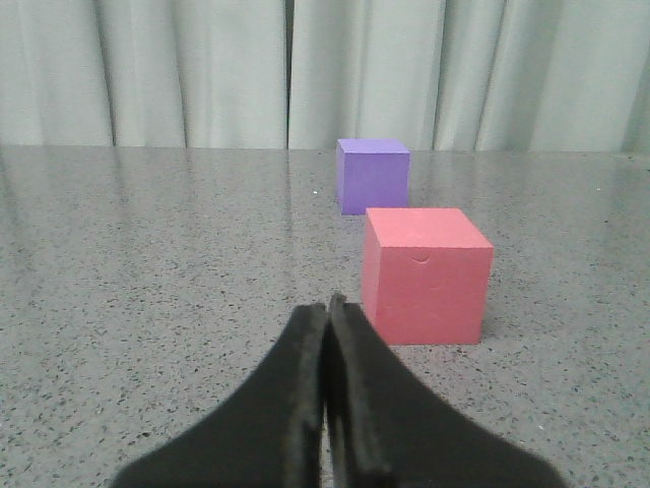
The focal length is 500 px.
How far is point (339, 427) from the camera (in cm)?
8.9
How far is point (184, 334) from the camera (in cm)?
28.2
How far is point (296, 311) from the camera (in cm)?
11.3
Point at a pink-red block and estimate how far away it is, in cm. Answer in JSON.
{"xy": [428, 258], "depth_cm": 26.0}
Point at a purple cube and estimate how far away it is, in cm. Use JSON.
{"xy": [373, 167], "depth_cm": 45.6}
